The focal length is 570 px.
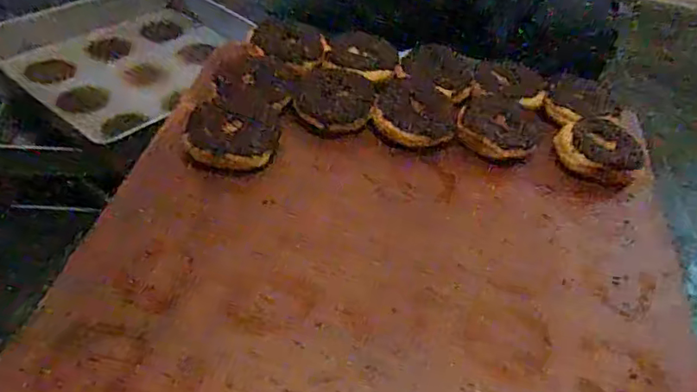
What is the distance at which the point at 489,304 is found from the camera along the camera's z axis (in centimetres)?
51.4

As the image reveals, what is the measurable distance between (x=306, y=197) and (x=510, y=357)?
0.279 metres

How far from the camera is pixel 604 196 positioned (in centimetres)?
62.7

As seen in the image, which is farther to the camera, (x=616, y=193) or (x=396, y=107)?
(x=396, y=107)

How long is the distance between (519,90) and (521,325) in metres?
0.354

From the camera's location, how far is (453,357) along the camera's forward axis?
47.0 cm

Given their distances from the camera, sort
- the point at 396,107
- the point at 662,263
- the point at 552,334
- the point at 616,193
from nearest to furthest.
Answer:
the point at 552,334, the point at 662,263, the point at 616,193, the point at 396,107

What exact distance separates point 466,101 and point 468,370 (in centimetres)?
37.1

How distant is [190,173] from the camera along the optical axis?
60.8 centimetres

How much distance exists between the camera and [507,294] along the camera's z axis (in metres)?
0.528

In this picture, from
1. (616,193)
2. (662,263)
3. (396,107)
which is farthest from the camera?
(396,107)

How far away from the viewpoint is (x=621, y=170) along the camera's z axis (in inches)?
25.21

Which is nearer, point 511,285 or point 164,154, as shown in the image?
point 511,285

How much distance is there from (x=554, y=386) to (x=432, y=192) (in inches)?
10.04

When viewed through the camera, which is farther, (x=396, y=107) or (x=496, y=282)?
(x=396, y=107)

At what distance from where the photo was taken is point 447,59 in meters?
0.765

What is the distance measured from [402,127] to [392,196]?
9.5 centimetres

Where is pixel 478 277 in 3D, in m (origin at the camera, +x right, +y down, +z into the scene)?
(0.127, 0.080, 0.546)

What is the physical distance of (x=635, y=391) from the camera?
1.507 ft

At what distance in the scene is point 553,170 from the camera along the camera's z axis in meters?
0.651

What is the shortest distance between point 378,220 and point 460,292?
13.4 cm

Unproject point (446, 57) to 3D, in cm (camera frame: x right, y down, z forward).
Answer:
(13.4, -18.9, 76.9)

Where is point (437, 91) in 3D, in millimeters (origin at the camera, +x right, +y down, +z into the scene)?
(114, -134, 722)
